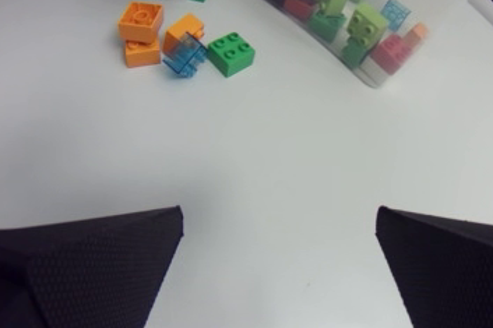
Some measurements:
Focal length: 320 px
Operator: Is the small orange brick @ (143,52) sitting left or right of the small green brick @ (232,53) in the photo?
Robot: left
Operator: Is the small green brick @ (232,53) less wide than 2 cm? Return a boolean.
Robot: false
